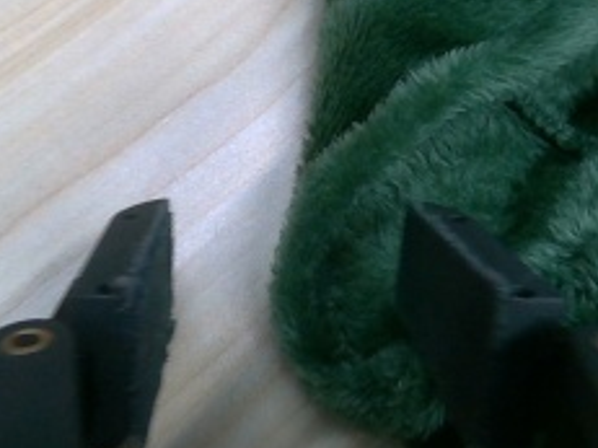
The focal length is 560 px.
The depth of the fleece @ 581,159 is 4.1 inches.
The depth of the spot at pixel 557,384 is 2.7 inches.
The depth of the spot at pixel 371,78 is 4.4 inches.
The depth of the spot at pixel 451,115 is 4.0 inches.
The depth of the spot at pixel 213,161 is 5.1 inches.
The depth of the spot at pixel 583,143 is 4.2 inches.
